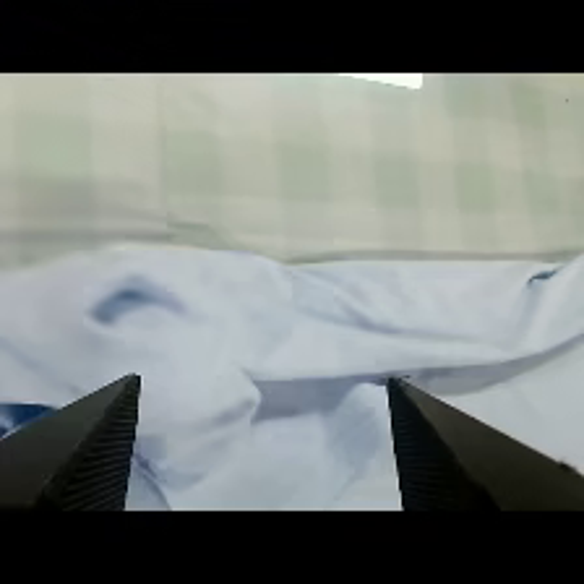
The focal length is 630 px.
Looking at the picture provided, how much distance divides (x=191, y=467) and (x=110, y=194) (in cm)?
15.0

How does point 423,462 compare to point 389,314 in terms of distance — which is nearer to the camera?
point 423,462

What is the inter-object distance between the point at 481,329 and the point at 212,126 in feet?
0.736

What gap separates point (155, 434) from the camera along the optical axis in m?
0.317

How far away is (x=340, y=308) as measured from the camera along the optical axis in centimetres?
38.2

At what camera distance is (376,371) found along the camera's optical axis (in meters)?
0.387

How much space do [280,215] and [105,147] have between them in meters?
0.109

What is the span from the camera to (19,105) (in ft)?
1.039

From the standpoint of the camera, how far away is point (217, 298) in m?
0.348

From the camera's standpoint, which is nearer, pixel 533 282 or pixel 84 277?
pixel 84 277

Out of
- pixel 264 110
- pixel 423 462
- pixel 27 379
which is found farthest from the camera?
pixel 264 110

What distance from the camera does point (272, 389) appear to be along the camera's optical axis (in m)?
0.352

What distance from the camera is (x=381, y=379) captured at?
0.390 m

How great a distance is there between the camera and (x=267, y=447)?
34.6cm

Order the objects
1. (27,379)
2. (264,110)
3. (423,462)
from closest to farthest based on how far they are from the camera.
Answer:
(423,462) → (27,379) → (264,110)

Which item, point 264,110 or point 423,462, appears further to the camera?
point 264,110

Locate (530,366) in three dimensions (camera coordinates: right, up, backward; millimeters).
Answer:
(186, -46, -450)

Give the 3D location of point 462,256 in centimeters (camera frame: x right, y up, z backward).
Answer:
(13.6, 3.2, -44.8)

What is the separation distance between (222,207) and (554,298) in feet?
0.875

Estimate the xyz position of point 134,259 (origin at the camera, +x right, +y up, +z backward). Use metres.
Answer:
(-0.071, 0.022, -0.323)

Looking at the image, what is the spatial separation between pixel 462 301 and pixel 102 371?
0.250 meters

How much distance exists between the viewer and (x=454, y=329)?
419 millimetres

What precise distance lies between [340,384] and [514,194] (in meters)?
0.228
